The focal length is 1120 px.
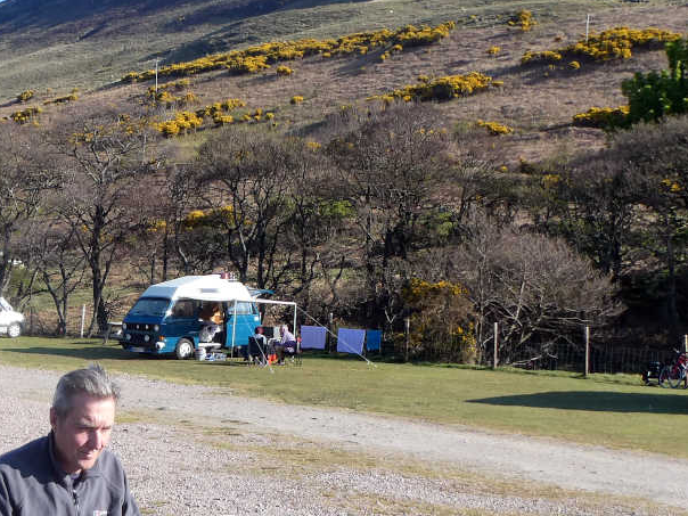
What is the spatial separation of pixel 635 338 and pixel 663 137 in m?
6.03

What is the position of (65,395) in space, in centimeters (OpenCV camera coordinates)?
(-90, 45, 353)

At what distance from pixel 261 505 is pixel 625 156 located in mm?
28478

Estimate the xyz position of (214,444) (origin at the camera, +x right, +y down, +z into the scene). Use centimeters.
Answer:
(-155, 225, 1329)

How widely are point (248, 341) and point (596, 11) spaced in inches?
2116

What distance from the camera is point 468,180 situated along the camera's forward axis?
1512 inches

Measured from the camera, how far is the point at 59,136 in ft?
155

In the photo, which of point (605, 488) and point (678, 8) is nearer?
point (605, 488)

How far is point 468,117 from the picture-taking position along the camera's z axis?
175ft

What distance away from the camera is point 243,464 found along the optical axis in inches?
465

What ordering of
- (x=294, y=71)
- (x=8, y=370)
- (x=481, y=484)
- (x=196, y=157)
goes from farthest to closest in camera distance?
1. (x=294, y=71)
2. (x=196, y=157)
3. (x=8, y=370)
4. (x=481, y=484)

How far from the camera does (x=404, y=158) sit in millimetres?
36888

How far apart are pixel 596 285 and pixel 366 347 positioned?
7.06 metres

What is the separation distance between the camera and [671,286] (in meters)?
35.1

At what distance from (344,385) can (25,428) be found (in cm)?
1082

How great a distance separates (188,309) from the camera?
29544 mm

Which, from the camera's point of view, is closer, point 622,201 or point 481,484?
point 481,484

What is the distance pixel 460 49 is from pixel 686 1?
51.4ft

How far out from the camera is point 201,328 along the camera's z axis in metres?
29.5

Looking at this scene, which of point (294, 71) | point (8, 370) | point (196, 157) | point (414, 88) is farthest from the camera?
point (294, 71)

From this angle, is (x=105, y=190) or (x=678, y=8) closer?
(x=105, y=190)

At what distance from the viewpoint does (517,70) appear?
213ft

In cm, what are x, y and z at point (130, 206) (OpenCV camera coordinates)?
(-803, -194, 4166)
